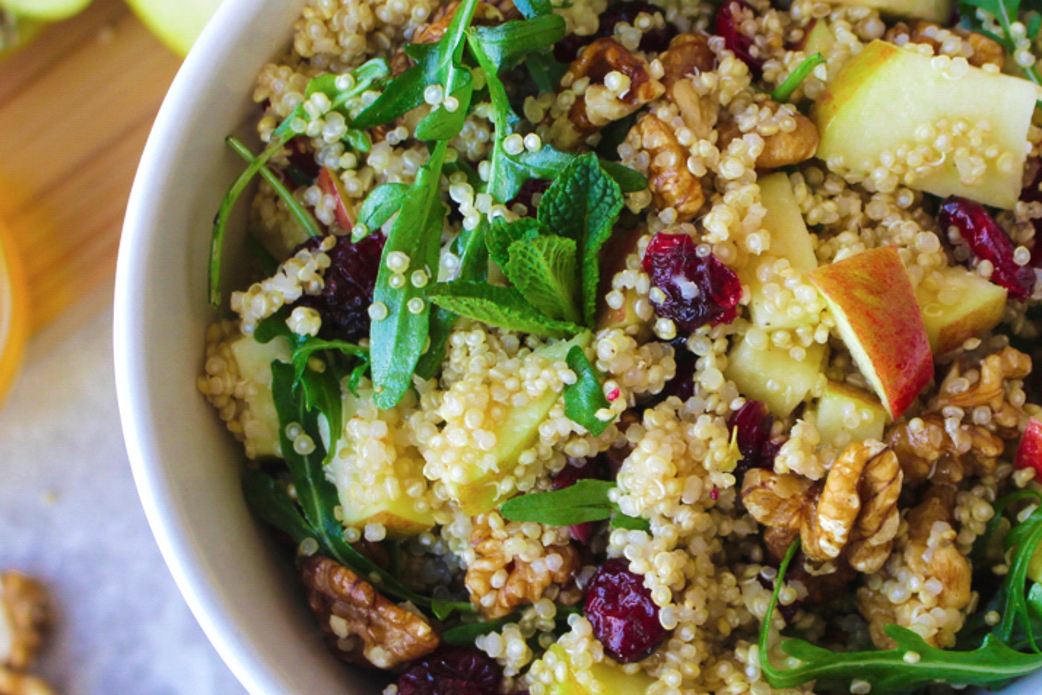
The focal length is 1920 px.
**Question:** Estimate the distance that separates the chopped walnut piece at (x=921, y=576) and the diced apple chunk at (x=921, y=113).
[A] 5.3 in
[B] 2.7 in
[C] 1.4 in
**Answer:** B

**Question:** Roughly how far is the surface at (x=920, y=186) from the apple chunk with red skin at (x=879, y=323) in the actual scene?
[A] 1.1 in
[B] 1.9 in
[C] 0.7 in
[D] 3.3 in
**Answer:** A

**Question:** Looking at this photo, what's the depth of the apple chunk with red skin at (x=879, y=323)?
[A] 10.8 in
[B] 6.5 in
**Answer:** A

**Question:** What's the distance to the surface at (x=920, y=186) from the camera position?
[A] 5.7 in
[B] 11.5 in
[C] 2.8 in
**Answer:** B

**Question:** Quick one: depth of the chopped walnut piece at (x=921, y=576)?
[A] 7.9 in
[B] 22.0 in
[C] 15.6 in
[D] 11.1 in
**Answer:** D

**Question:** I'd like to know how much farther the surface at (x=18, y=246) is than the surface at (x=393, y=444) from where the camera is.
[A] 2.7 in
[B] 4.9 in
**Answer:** B

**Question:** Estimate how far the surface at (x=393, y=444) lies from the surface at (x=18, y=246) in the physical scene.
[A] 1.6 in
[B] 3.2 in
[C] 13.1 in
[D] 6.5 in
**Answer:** D

